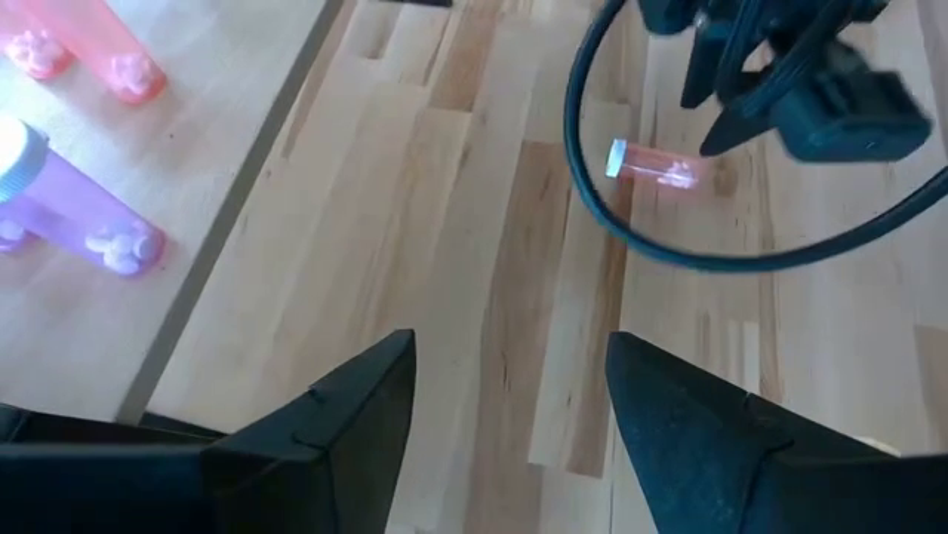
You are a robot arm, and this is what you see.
**Which side of centre would the pink medicine bottle seen at (34, 51) appear on in a copy of this photo wrongly mirrored left-to-right twice, right or left?**
Left

**If the arm jogs its gripper a bit to the right in the camera image, does that move it toward or away from the pink medicine bottle seen at (34, 51)?**
Away from

**Suppose a person claims the white ribbed cap seen at (24, 143) is farther from the lens than the pink medicine bottle seen at (34, 51). Is that person wrong or right?**
Wrong

**Which way should I slide the crop box to centre the white ribbed cap seen at (24, 143), left or right?**
Left

